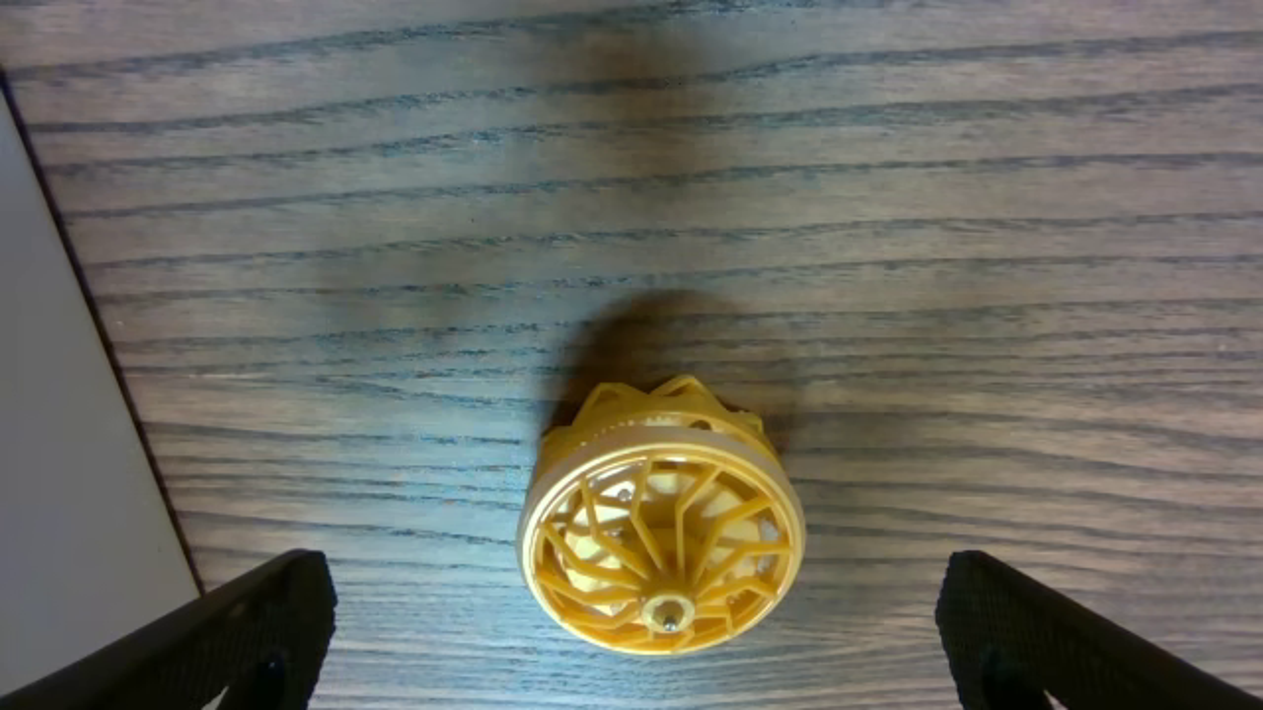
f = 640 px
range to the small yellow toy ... 0.11m
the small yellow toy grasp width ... 0.05m
